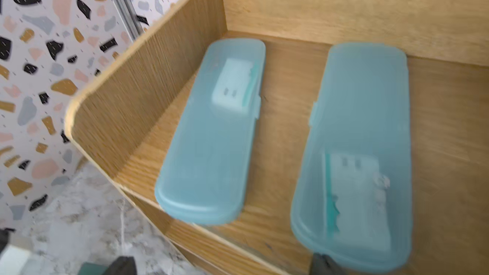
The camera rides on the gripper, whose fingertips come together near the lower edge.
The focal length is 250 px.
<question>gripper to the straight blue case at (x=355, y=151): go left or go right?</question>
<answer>right</answer>
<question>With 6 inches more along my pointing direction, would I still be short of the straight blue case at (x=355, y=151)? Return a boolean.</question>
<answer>false</answer>
